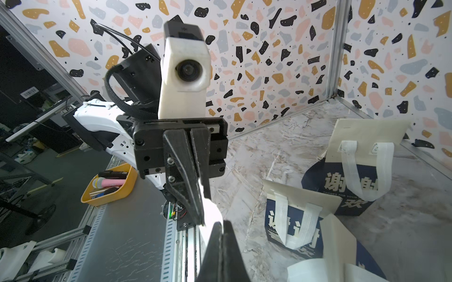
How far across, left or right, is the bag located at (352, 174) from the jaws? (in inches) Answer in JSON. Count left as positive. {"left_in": -10.9}
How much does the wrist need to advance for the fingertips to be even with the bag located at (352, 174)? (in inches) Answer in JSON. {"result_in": 8.4}
